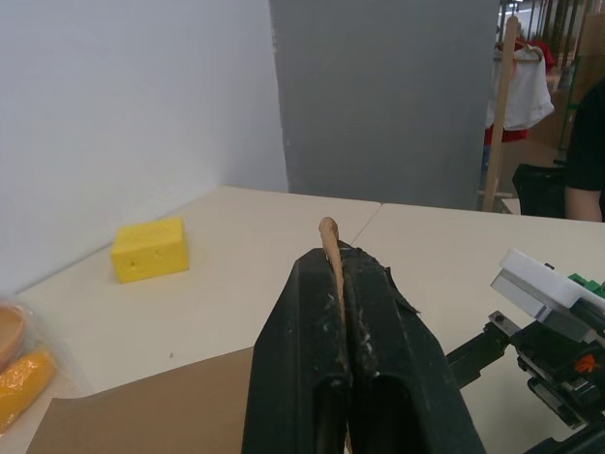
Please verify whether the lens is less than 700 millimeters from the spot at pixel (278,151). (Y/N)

N

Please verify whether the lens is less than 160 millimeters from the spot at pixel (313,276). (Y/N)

Y

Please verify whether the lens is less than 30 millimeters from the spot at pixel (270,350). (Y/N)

N

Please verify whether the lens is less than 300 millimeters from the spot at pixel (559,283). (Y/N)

Y

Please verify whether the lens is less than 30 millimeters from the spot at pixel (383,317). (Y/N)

N

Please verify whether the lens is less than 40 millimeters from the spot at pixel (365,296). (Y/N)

N

